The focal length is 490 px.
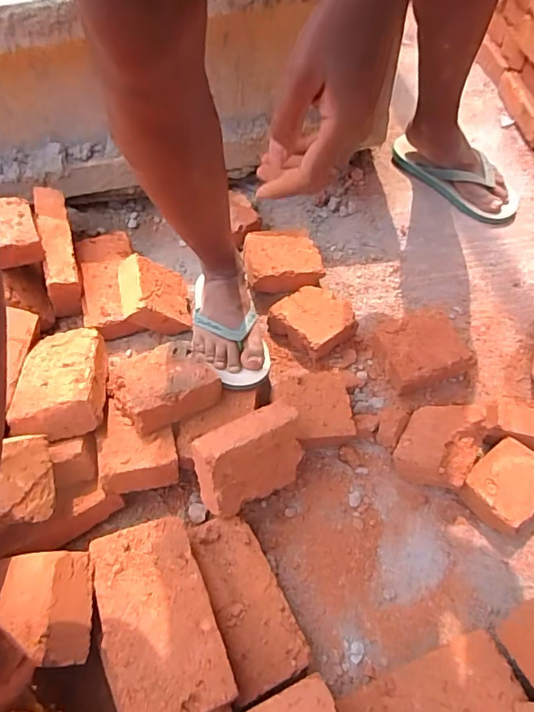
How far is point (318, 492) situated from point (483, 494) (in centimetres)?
21.4

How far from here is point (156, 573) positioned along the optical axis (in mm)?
500

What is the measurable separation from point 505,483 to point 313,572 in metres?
0.272

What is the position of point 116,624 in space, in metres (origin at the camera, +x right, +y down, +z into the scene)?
(-0.149, 0.267, 0.466)

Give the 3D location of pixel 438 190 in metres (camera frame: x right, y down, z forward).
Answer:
(0.332, -0.318, 0.990)

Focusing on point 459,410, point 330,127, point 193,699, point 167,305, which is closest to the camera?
point 330,127

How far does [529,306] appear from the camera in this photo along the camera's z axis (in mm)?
852

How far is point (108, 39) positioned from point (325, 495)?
571 mm

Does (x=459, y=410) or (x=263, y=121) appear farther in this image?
(x=263, y=121)

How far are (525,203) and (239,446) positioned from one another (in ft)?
2.451

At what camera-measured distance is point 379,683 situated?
1.674 ft

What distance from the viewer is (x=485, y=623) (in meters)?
0.589

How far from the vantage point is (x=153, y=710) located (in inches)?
16.42

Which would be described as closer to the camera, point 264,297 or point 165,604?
point 165,604

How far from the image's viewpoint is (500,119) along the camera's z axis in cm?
109.0

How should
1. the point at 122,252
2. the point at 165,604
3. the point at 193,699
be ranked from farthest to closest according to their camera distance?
the point at 122,252 → the point at 165,604 → the point at 193,699

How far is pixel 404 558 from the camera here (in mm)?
637

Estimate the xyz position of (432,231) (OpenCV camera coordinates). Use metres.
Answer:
(0.313, -0.234, 0.966)

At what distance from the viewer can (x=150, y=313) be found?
0.763 metres

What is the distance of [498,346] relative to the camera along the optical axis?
0.815m

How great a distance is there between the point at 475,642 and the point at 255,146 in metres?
0.836

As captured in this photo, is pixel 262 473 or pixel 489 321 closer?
pixel 262 473

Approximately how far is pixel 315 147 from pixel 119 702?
491 millimetres
